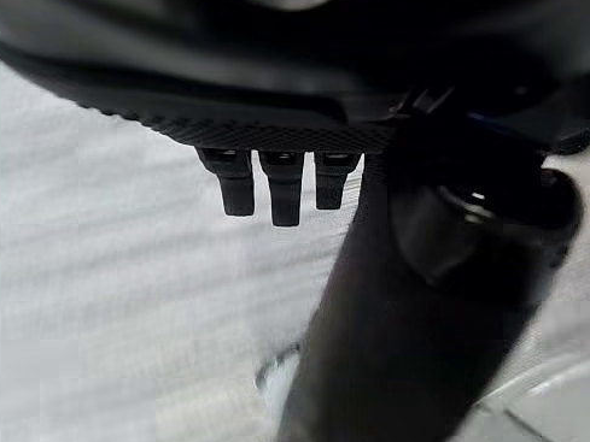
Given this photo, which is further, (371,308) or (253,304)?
(253,304)

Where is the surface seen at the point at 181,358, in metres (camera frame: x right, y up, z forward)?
(-0.169, -0.207, 0.570)

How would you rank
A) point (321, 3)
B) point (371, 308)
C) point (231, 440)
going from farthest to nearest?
point (231, 440), point (371, 308), point (321, 3)

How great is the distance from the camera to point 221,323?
58.4 cm

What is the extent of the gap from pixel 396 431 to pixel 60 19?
105 millimetres

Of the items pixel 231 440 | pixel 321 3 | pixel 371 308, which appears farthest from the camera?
pixel 231 440

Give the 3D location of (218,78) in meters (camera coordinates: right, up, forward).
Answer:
(-0.013, 0.024, 0.062)

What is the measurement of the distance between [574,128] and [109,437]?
0.65 meters

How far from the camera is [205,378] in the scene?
56.0 centimetres

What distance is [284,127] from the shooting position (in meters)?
0.07

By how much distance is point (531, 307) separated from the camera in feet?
0.23

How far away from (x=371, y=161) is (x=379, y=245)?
1.8 cm

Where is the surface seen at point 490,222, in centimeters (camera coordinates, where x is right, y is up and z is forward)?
(3.4, 0.0, 6.1)

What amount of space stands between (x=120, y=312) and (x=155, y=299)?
5.3cm

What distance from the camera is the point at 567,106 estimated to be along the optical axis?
0.06m

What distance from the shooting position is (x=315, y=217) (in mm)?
637

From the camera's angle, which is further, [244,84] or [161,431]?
[161,431]

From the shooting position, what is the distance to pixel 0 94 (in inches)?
28.49

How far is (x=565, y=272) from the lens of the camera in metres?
0.61

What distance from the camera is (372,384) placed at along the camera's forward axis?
8.7 cm

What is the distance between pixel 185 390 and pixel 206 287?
152 millimetres

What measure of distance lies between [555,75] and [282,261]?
1.859 ft

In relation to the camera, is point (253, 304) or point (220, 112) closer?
point (220, 112)
